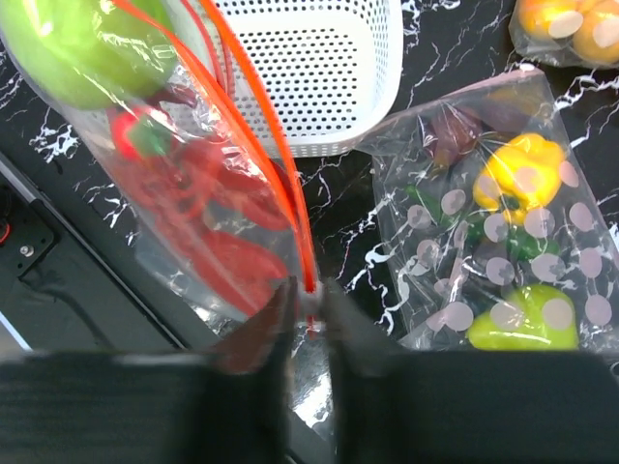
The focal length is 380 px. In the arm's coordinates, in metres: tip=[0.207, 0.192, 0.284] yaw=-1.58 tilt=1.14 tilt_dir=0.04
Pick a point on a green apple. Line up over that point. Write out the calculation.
Green apple: pixel (536, 318)
Spot straight below the gripper: (308, 285)
Error right in the picture ~ 0.167 m
Error up in the picture ~ -0.006 m
Picture right, in the arm's axes = (cos(yaw), sin(yaw)) = (cos(-1.58), sin(-1.58)) = (-0.009, -1.000)
Picture up, in the arm's axes = (-sin(yaw), cos(yaw)) = (1.000, -0.009)
Move = error right * picture right + error up * picture up = 0.167 * (-0.009, -1.000) + (-0.006) * (1.000, -0.009) = (-0.008, -0.167) m
New position = tip + move = (0.207, 0.192) + (-0.008, -0.167) = (0.199, 0.025) m
Distance to move = sqrt((-0.008)**2 + (-0.167)**2) = 0.167 m
Lined up before moving (within 0.02 m)? 0.167 >= 0.02, so no
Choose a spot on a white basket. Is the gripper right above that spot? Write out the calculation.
White basket: pixel (325, 57)
Spot straight below the gripper: (308, 285)
Error right in the picture ~ -0.012 m, ignoring height (the point only appears right of the landing spot because of the viewpoint)
Error up in the picture ~ 0.322 m
Picture right, in the arm's axes = (cos(yaw), sin(yaw)) = (cos(-1.58), sin(-1.58)) = (-0.009, -1.000)
Picture up, in the arm's axes = (-sin(yaw), cos(yaw)) = (1.000, -0.009)
Move = error right * picture right + error up * picture up = -0.012 * (-0.009, -1.000) + 0.322 * (1.000, -0.009) = (0.322, 0.009) m
New position = tip + move = (0.207, 0.192) + (0.322, 0.009) = (0.529, 0.201) m
Distance to move = sqrt(0.322**2 + 0.009**2) = 0.322 m
Lined up (within 0.02 m)? 0.322 >= 0.02, so no
